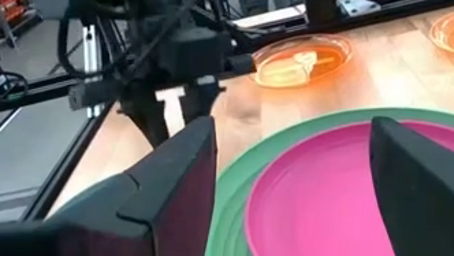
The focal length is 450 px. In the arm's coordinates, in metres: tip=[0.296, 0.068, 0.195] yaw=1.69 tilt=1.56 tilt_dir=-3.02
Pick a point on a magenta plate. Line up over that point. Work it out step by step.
Magenta plate: at (361, 207)
Where the gripper would land: below the image
Error right in the image ≈ 0.026 m
Error up in the image ≈ 0.170 m
Image right, in the arm's axes = (cos(yaw), sin(yaw)) = (cos(1.69), sin(1.69)) = (-0.119, 0.993)
Image up, in the arm's axes = (-sin(yaw), cos(yaw)) = (-0.993, -0.119)
Move = error right · image right + error up · image up = 0.026 · (-0.119, 0.993) + 0.170 · (-0.993, -0.119) = (-0.172, 0.006) m
New position = tip + move = (0.296, 0.068) + (-0.172, 0.006) = (0.124, 0.074) m
Length of the move = √((-0.172)² + 0.006²) = 0.172 m
Lined up before the move (within 0.02 m)? 0.172 ≥ 0.02, so no
